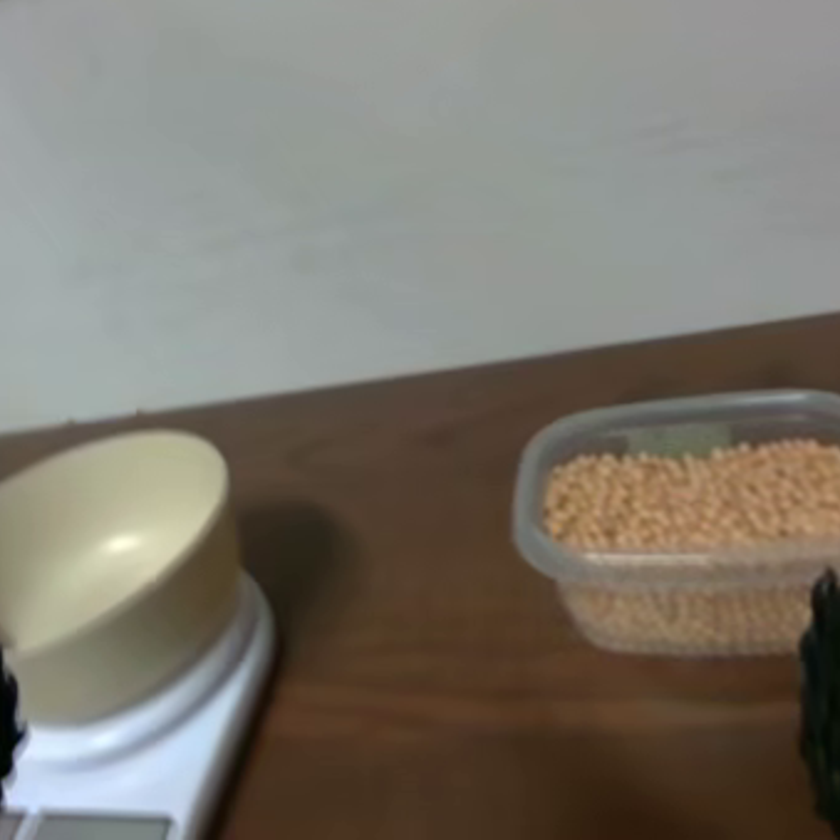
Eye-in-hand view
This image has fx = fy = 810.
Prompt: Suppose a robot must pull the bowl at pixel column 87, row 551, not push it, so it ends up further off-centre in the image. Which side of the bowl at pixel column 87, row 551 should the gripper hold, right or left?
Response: left

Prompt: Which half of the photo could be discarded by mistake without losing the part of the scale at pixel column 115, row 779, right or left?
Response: right

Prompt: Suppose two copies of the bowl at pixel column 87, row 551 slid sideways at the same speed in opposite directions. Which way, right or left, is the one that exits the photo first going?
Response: left

